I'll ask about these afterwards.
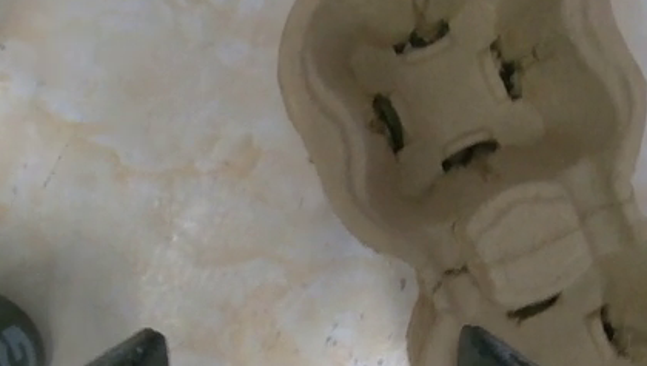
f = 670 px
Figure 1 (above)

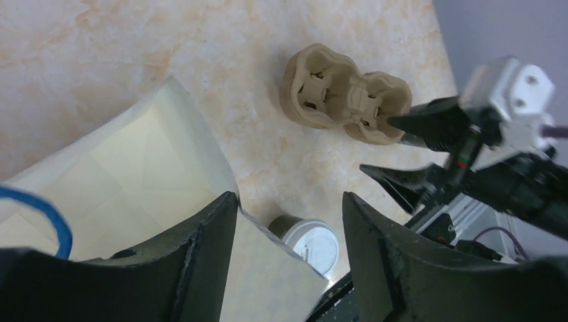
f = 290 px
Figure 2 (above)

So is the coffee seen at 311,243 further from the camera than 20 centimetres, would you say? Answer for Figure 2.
Yes.
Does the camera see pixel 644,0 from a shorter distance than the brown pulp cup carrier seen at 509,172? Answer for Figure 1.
No.
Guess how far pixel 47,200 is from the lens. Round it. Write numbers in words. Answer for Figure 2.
Thirty-three centimetres.
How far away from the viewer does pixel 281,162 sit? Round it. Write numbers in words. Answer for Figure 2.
Forty-six centimetres.
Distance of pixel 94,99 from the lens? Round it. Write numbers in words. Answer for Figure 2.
Thirty-five centimetres.
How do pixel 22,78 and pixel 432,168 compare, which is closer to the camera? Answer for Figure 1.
Pixel 432,168.
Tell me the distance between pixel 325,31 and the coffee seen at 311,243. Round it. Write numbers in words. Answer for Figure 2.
Thirty-four centimetres.
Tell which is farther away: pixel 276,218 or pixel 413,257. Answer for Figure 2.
Pixel 276,218.
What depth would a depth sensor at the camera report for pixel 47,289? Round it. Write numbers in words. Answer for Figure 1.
Twenty-nine centimetres.
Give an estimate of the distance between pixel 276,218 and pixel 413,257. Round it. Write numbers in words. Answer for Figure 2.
Forty centimetres.
